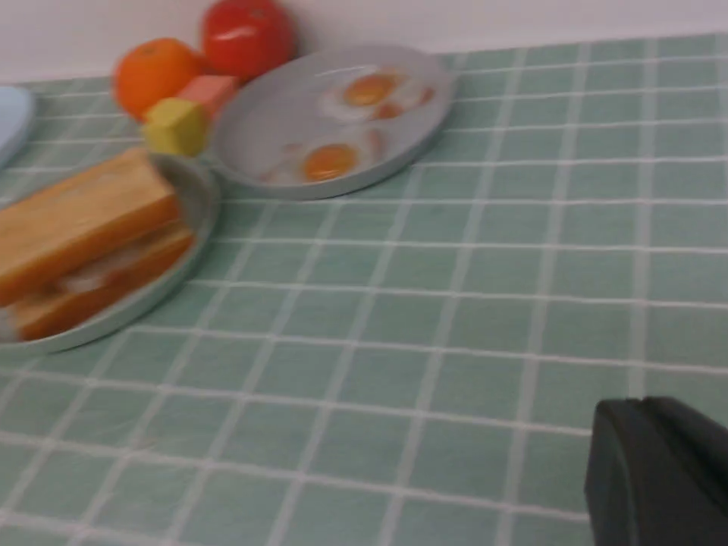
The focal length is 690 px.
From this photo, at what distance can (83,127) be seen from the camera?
0.63m

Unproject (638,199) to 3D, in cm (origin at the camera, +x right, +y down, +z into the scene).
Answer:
(16.3, -4.3, 41.1)

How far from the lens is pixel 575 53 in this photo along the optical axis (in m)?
0.54

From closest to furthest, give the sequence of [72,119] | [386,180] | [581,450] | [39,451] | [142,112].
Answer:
[581,450] < [39,451] < [386,180] < [142,112] < [72,119]

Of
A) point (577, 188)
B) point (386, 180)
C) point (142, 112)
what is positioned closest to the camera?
point (577, 188)

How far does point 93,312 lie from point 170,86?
0.22 m

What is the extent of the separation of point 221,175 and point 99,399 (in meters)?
0.21

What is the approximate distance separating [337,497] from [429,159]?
258mm

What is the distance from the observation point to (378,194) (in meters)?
0.47

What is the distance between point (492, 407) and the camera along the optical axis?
1.073ft

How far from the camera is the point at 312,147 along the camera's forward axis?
1.677 feet

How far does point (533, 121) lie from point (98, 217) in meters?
0.30

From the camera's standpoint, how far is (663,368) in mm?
324

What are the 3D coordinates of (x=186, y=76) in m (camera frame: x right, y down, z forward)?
(-0.144, -0.159, 0.564)

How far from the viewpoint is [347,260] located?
42.6 cm

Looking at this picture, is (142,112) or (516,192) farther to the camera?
(142,112)

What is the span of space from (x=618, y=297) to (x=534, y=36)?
29.0 centimetres

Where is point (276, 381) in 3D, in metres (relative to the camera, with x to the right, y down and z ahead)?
(-0.047, 0.058, 0.367)

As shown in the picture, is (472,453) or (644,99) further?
(644,99)

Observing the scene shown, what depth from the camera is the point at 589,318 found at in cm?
35.4

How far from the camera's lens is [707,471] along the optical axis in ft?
0.29

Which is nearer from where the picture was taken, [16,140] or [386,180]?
[386,180]

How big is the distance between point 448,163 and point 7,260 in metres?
0.28
